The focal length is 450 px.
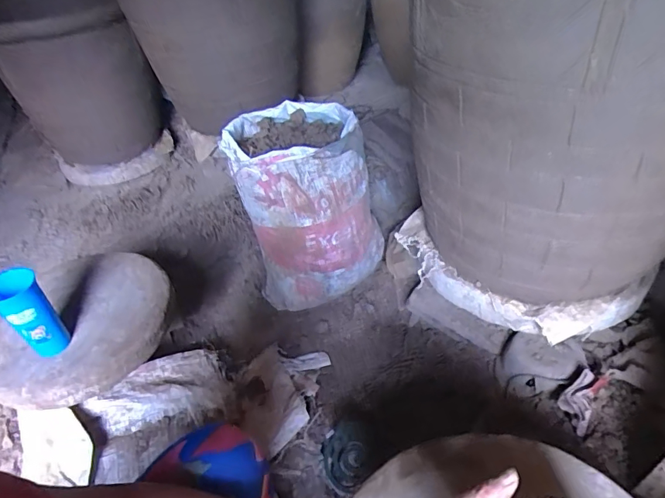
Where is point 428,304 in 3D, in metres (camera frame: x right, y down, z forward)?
(0.193, 0.113, 0.910)

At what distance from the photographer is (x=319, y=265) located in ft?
3.168

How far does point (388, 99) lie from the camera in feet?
4.633

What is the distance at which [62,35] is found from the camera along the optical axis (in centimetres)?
91.3

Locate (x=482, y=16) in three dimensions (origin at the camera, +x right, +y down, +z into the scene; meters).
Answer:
(0.145, -0.226, 0.438)

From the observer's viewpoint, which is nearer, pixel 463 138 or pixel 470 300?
pixel 463 138

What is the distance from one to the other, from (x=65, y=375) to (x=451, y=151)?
69.6cm

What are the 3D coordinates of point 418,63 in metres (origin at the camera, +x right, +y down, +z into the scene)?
(0.105, -0.228, 0.554)

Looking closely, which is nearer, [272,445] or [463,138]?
[463,138]

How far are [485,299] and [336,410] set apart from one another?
365 millimetres

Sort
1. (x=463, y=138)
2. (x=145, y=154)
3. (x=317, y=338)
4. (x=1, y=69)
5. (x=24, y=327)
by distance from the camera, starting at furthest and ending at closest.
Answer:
(x=145, y=154), (x=1, y=69), (x=317, y=338), (x=24, y=327), (x=463, y=138)

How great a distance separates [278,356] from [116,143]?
0.757m

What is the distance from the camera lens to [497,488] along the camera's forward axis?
32.9 centimetres

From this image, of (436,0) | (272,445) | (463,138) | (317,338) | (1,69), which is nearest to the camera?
(436,0)

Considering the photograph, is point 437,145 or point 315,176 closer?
point 437,145

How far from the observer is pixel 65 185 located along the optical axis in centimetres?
155.9

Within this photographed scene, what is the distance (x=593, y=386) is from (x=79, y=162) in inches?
54.54

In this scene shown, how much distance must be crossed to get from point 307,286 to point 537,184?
23.97 inches

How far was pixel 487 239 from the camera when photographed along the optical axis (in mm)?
623

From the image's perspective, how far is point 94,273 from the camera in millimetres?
900

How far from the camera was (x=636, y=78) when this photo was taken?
1.345 feet

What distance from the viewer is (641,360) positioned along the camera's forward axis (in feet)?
2.360

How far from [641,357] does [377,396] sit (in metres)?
0.442
